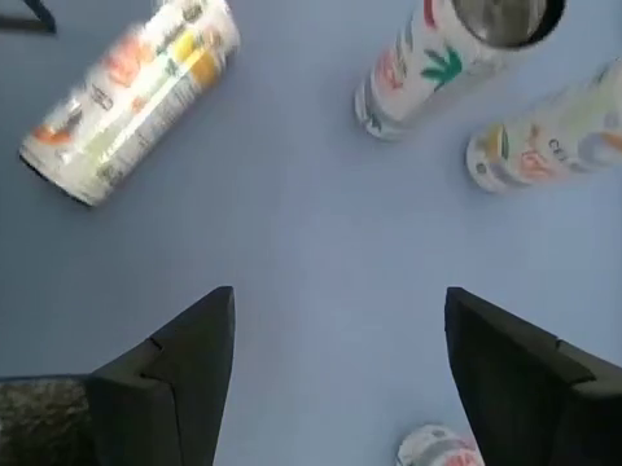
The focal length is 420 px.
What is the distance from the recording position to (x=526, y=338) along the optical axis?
2.97 inches

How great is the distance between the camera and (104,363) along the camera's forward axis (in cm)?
29.3

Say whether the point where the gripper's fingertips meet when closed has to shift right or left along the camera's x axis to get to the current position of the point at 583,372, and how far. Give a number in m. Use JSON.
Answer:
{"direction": "right", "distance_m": 0.033}

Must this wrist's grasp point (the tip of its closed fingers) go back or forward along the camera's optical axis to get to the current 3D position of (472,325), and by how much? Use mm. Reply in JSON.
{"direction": "back", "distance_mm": 22}

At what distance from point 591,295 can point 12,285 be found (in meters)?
0.45

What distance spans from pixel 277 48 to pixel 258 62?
0.062 ft

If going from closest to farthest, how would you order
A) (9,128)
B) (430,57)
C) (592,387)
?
(592,387), (430,57), (9,128)

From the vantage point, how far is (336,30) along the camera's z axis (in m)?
0.33

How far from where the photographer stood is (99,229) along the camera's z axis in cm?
29.5

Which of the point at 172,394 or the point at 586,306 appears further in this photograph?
the point at 586,306

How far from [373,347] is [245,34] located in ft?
0.85

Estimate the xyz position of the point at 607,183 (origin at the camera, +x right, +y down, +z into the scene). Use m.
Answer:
(0.254, -0.043, 0.359)

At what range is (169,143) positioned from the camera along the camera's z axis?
0.30 m

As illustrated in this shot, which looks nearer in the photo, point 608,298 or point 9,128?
point 9,128

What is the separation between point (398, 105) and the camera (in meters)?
0.27

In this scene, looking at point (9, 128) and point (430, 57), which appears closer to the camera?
point (430, 57)

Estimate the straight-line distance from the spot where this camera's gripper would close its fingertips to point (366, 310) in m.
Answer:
0.22

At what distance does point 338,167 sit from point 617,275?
259mm

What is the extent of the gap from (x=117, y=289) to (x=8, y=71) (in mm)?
171

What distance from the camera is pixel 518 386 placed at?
0.07 metres

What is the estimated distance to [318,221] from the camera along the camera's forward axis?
12.56 inches

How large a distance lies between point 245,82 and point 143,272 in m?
0.16

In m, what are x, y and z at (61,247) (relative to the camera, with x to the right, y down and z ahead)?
(-0.176, 0.011, 0.291)

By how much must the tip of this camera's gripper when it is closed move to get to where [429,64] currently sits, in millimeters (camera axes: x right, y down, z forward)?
(51, -104, 101)

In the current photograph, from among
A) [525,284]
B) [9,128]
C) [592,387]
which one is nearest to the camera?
[592,387]

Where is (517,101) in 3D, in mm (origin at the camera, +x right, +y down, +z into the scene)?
(172, -109, 349)

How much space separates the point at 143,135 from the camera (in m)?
0.26
